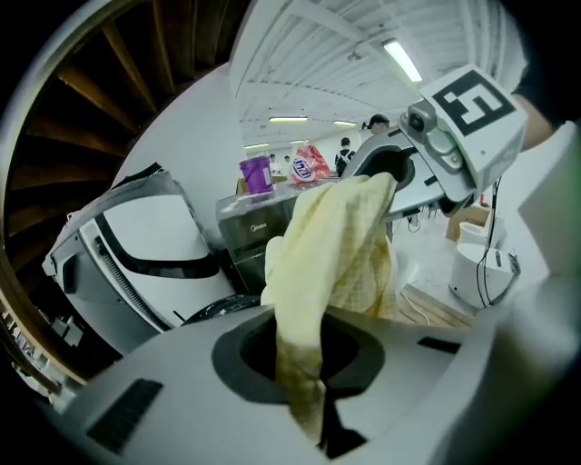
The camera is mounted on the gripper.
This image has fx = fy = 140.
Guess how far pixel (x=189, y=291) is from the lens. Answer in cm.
approx. 43.3 centimeters
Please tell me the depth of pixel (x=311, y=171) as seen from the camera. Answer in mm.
approx. 627 millimeters
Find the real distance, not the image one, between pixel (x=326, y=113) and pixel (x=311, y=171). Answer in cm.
approx. 424.5 centimeters
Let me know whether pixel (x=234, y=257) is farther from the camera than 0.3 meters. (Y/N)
Y
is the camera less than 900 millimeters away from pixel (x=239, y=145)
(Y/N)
N
